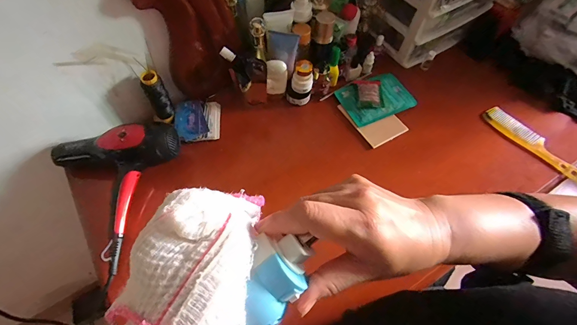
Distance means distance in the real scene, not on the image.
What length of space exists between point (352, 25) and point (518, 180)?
439 mm

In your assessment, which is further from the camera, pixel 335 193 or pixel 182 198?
pixel 335 193

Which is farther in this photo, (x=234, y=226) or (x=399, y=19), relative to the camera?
(x=399, y=19)

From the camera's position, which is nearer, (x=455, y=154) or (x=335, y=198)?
(x=335, y=198)

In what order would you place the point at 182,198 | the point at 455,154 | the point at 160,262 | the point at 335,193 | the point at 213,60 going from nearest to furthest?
1. the point at 160,262
2. the point at 182,198
3. the point at 335,193
4. the point at 213,60
5. the point at 455,154

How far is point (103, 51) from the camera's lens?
0.489 meters

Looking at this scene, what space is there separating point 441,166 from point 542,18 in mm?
405

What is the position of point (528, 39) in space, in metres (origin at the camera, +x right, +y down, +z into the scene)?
(0.536, -0.278, 0.742)

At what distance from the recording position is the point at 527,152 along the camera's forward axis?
0.638 m

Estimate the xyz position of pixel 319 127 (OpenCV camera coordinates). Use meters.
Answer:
(0.066, -0.079, 0.699)

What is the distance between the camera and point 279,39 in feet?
1.951

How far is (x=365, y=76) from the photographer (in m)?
0.731

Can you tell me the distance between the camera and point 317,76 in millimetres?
642

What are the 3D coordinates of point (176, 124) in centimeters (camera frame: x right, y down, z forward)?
(-23.2, -7.7, 61.2)

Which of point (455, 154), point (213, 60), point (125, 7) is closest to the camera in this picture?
point (125, 7)

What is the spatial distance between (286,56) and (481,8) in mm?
462

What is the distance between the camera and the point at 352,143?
0.704 metres

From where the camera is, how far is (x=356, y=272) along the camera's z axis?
223mm

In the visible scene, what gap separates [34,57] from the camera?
439mm

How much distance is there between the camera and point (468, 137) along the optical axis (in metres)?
0.653

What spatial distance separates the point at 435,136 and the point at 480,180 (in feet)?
0.393

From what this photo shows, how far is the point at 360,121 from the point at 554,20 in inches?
18.70

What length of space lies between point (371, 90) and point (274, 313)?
0.565 m
